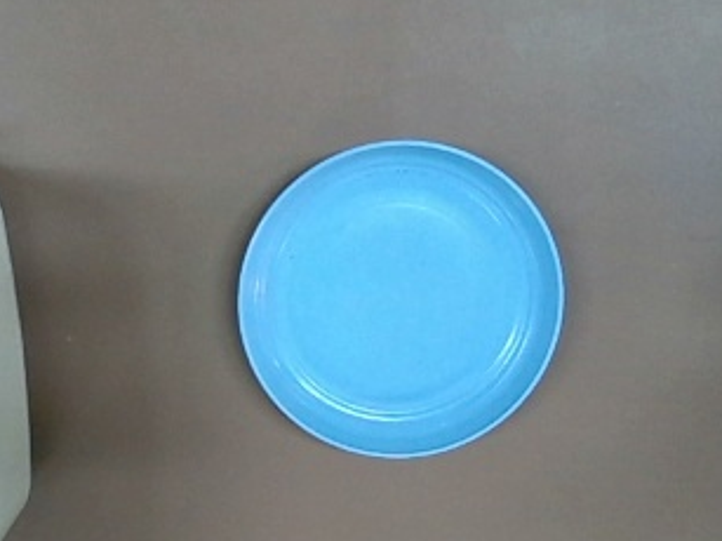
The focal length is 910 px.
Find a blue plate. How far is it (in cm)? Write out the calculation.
Position in the image: (398, 276)
Endpoints: (241, 299), (563, 299)
Size in pixels = 563 − 241 = 322 px
True size ≈ 19.8 cm
Distance from the camera = focal length × true size / size in pixels = 910 × 19.8 / 322 = 56.0 cm
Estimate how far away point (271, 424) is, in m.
0.600
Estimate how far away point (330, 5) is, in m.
0.549
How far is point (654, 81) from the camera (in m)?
0.553
